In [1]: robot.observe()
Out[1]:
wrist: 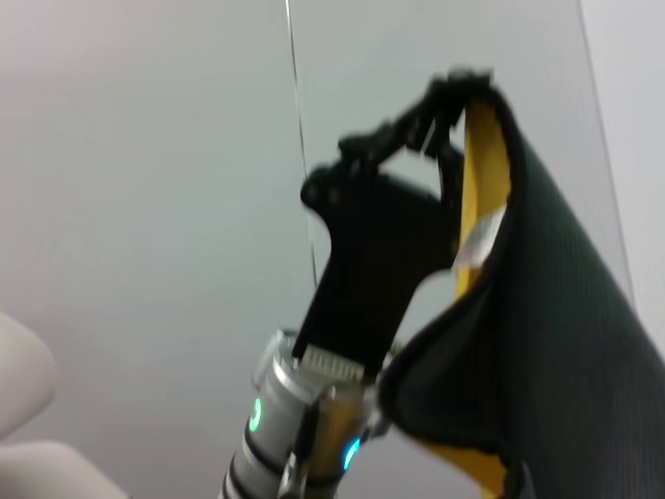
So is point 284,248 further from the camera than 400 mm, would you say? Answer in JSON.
{"value": true}
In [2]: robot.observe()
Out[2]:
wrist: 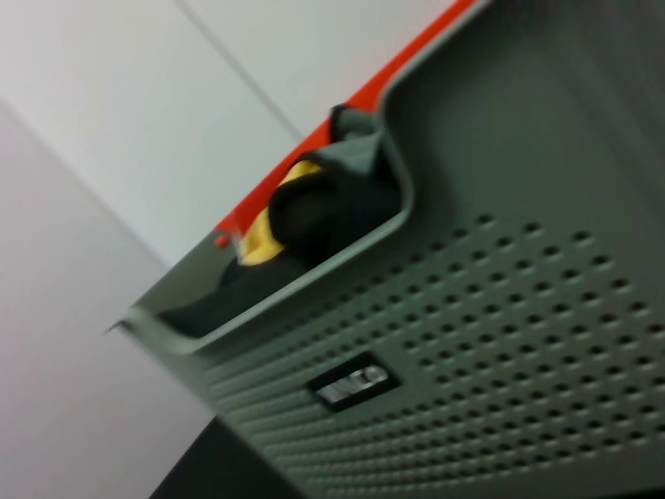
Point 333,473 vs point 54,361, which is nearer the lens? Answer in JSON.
{"value": "point 333,473"}
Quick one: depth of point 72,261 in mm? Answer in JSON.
{"value_mm": 800}
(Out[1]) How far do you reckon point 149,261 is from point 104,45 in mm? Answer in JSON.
{"value_mm": 261}
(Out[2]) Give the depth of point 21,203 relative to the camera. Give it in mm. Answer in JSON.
{"value_mm": 786}
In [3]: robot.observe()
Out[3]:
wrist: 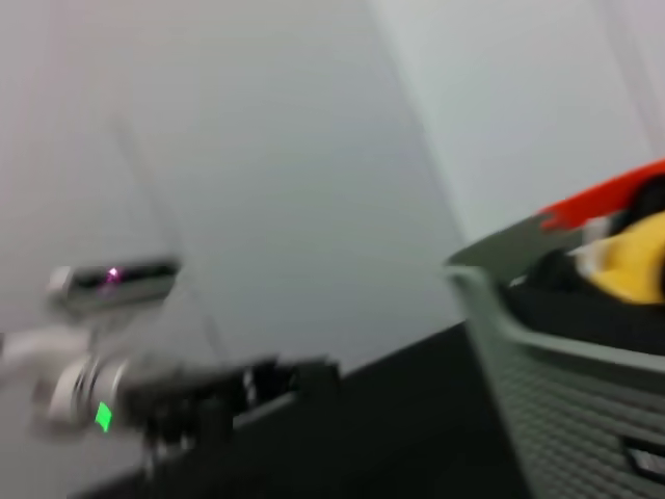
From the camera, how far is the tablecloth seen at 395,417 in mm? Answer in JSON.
{"value_mm": 702}
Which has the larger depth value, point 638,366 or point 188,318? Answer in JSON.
{"value": "point 188,318"}
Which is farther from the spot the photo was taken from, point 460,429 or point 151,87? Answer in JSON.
{"value": "point 151,87"}
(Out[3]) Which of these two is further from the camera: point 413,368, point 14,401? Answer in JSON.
{"value": "point 413,368"}
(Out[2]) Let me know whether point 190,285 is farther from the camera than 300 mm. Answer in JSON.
{"value": true}
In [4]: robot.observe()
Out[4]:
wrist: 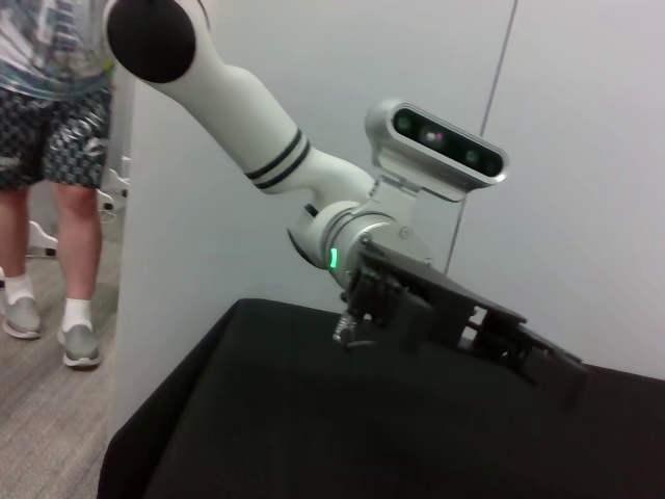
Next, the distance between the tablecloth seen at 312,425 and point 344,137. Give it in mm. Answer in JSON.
{"value_mm": 327}
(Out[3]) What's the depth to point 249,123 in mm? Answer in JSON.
{"value_mm": 801}
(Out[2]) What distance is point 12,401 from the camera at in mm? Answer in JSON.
{"value_mm": 713}
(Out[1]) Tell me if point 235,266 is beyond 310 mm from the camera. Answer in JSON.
{"value": true}
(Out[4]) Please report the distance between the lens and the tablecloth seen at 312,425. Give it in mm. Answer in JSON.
{"value_mm": 545}
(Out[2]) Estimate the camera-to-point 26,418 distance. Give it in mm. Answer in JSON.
{"value_mm": 715}
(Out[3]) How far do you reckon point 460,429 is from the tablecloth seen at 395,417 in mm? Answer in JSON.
{"value_mm": 94}
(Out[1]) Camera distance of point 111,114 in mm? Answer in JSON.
{"value_mm": 722}
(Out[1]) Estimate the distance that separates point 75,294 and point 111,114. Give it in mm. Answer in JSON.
{"value_mm": 208}
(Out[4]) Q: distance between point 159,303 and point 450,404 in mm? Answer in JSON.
{"value_mm": 374}
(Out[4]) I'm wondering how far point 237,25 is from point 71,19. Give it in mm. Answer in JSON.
{"value_mm": 874}
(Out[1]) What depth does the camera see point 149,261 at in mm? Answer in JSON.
{"value_mm": 693}
